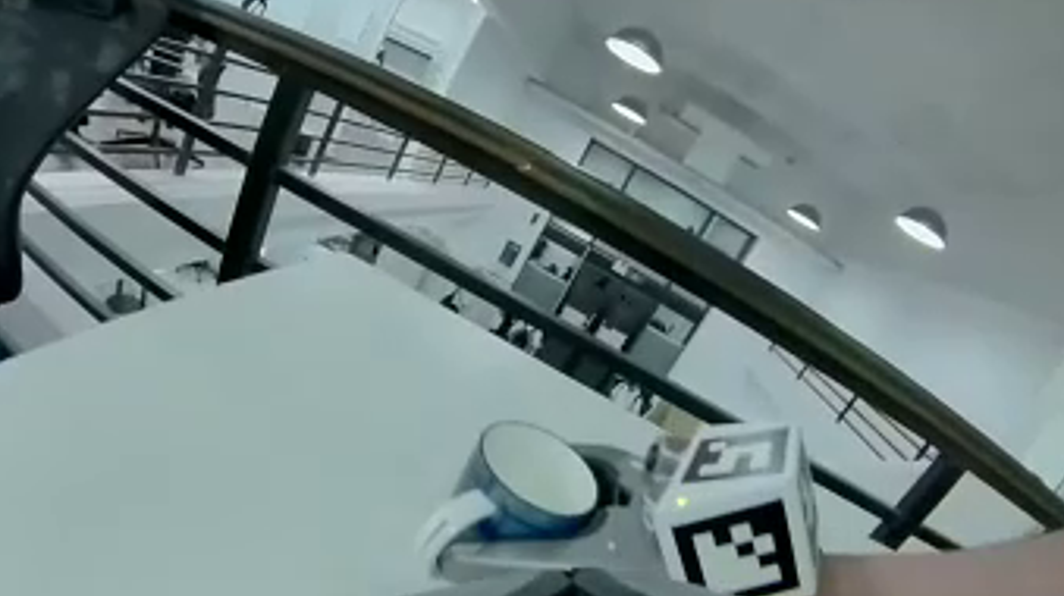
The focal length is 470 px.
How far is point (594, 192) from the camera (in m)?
0.683
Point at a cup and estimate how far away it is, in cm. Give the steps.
Location: (525, 484)
Opposite edges: (490, 427), (514, 538)
Span in pixels = sqrt((514 - 490)^2 + (538 - 427)^2) = 114 px
True span: about 6.4 cm
Depth = focal length * true span / span in pixels = 470 * 6.4 / 114 = 26.4 cm
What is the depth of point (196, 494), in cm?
22.3
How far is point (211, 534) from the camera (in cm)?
21.1
